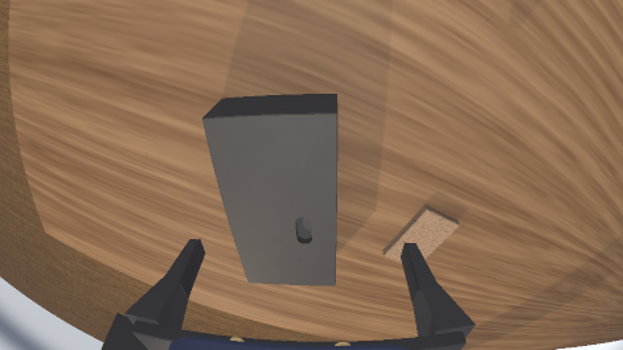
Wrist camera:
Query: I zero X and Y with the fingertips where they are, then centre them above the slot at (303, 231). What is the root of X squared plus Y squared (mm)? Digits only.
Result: 16
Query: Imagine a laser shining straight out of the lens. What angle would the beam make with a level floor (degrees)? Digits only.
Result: 56
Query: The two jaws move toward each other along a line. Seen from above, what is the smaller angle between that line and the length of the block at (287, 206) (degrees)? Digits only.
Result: 88
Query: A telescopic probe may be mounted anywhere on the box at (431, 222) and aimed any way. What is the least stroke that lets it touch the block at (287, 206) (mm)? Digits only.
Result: 37
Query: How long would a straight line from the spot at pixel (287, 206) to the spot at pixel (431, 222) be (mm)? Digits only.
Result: 104
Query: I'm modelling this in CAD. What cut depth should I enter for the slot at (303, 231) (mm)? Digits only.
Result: 5
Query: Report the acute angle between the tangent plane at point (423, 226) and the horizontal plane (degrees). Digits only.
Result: 1
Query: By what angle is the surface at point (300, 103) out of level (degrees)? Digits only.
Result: 90
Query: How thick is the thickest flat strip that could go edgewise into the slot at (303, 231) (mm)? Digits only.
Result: 9
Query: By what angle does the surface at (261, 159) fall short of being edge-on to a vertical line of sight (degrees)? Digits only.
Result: 90
